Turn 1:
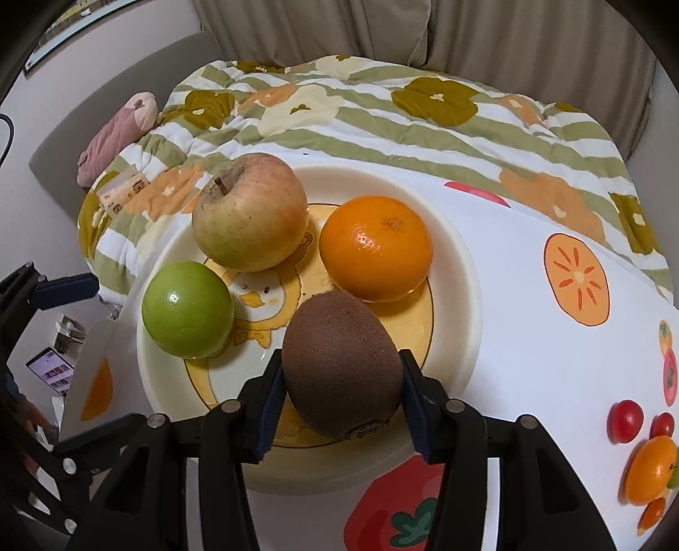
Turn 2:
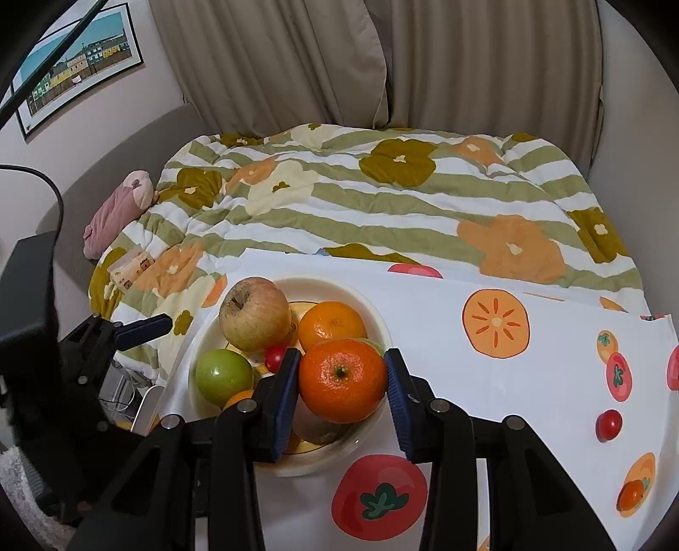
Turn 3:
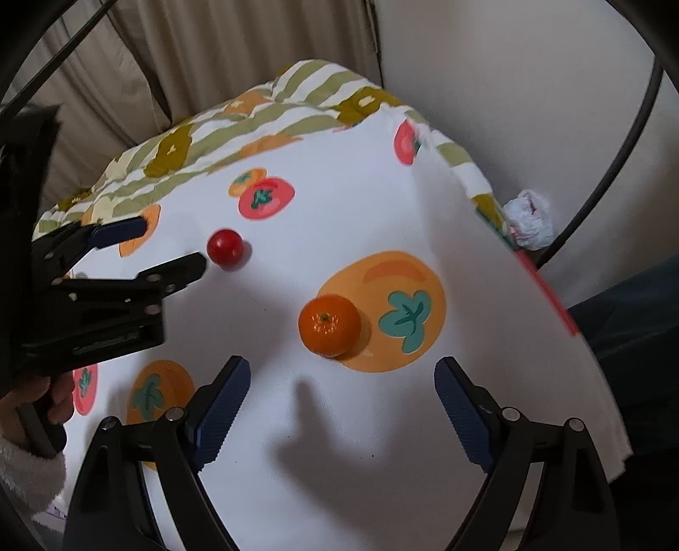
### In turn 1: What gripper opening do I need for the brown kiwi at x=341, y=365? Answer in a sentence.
That'd be about 4.7 cm.

